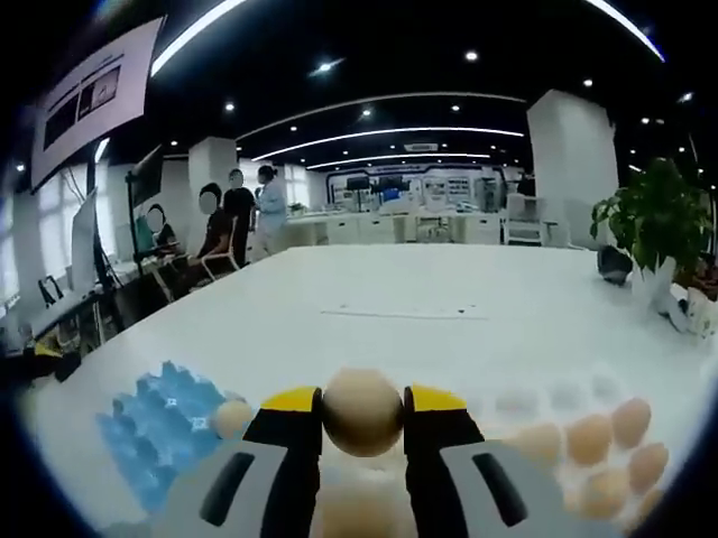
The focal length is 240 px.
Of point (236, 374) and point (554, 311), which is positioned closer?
point (236, 374)

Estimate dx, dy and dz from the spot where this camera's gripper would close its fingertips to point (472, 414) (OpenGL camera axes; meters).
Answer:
(0.090, -0.071, -0.047)

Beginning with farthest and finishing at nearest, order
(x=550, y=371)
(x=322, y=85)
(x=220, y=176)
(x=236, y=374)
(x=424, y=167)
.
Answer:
(x=424, y=167)
(x=220, y=176)
(x=322, y=85)
(x=236, y=374)
(x=550, y=371)

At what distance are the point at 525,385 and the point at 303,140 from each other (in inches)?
228.20

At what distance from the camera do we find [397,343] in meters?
0.303

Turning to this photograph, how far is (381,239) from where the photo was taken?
262.9 cm

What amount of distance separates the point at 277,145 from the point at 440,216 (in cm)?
451.2

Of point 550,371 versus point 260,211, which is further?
point 260,211

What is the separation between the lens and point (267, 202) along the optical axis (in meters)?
2.715

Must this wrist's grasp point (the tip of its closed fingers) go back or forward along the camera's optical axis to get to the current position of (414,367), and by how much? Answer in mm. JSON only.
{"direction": "forward", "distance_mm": 127}

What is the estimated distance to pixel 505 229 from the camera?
7.385ft

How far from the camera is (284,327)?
36.4cm

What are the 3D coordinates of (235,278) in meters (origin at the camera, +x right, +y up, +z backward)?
(-0.402, -0.004, -0.670)

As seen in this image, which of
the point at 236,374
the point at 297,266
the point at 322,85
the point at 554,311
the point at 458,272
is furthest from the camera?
the point at 322,85

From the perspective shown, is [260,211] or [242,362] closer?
[242,362]

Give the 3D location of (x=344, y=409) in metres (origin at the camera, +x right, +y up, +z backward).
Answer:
(-0.007, -0.054, -0.085)

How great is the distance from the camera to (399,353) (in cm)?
28.2

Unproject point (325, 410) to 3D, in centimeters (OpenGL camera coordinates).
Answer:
(-1.6, -5.7, -8.8)

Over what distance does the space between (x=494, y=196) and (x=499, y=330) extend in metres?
3.138

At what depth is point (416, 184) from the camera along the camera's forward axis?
5.111 metres

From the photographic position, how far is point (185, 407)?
0.147 m

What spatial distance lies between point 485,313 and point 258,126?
196.03 inches

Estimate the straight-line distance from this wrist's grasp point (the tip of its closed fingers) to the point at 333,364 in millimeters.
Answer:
159

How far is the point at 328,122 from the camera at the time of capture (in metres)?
4.071

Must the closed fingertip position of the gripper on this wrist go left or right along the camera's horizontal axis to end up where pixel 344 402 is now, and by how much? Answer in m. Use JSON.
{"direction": "left", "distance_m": 0.019}

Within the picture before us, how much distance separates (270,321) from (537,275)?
61.8 centimetres

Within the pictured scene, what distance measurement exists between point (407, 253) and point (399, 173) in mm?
4976
